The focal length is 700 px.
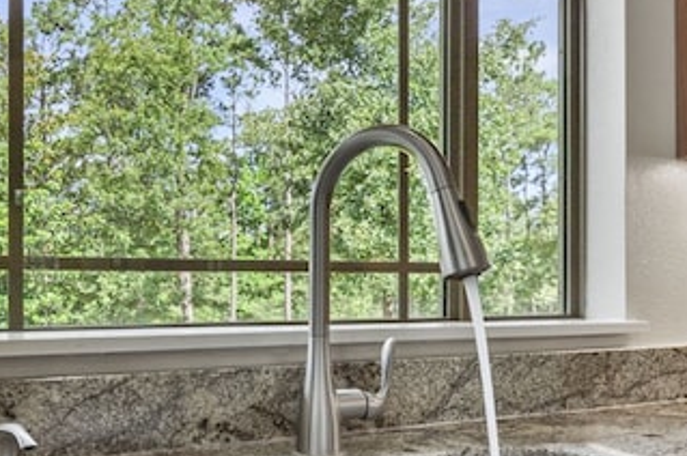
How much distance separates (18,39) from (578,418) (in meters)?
1.09

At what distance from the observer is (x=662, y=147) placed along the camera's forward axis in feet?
4.82

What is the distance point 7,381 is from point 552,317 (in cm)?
104

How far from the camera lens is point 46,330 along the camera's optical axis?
3.17 ft

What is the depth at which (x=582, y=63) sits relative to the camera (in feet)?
4.98

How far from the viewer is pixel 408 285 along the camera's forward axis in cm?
133

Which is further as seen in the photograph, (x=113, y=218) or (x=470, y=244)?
(x=113, y=218)

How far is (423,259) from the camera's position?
1349 mm

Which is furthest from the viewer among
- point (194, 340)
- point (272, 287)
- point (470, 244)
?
point (272, 287)

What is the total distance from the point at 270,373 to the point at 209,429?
0.12 meters

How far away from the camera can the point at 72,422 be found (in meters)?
0.84

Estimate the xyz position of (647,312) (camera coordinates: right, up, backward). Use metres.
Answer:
(0.58, -0.17, -1.42)

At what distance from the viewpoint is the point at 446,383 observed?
114cm

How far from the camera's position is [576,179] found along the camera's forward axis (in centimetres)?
150

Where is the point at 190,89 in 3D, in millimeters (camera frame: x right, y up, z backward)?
(-259, 231, -1158)

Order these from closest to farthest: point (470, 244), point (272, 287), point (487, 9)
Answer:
point (470, 244) < point (272, 287) < point (487, 9)

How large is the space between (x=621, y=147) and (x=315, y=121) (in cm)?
59

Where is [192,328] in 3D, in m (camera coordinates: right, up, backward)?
(-0.24, -0.16, -1.09)

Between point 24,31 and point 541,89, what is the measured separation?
3.31ft

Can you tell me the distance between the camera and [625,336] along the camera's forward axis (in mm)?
1383

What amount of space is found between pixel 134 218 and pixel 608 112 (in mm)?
938

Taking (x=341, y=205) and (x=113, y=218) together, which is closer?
(x=113, y=218)

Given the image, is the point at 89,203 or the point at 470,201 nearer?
the point at 89,203
